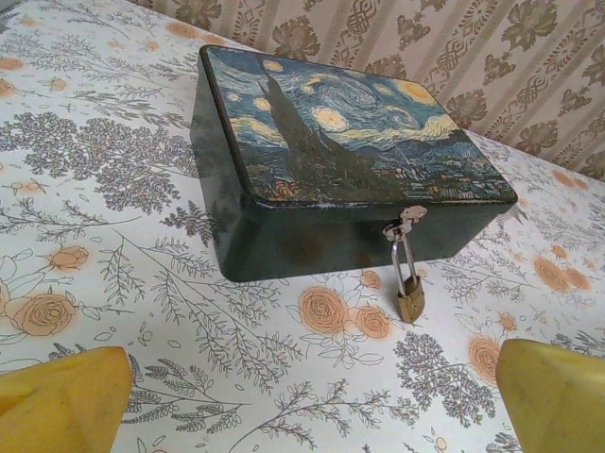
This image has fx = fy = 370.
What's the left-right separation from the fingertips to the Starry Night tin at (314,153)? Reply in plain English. Relative to the jaws, the side-to-side position of the Starry Night tin is 0.3 cm right.
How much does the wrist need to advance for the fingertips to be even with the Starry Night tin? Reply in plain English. The fingertips would draw even with the Starry Night tin after a forward move of 17.8 cm.
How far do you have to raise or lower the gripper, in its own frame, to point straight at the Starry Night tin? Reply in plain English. Seen from the wrist camera, the Starry Night tin sits off the gripper axis vertically, at 0.7 cm up.
